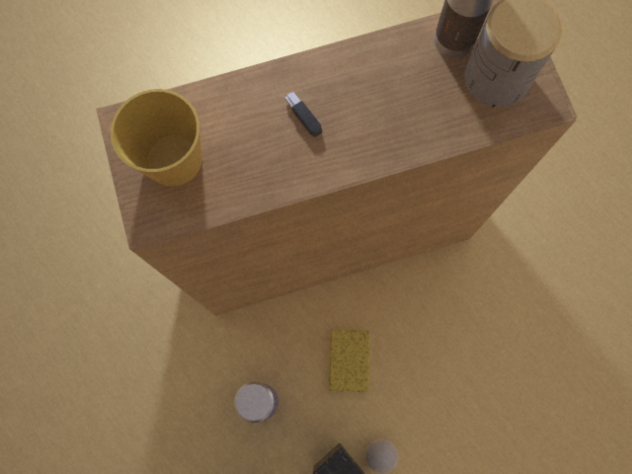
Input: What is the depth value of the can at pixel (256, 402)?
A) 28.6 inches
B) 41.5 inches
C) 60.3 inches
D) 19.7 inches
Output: B
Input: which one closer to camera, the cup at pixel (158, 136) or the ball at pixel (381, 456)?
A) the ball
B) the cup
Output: B
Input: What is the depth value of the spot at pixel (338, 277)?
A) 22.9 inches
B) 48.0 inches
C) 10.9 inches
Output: B
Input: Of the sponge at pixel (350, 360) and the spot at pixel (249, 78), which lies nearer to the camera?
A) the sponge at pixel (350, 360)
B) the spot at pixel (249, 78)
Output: B
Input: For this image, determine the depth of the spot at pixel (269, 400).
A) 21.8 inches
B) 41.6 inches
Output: B
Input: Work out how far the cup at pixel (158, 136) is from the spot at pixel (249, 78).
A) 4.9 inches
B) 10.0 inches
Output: A
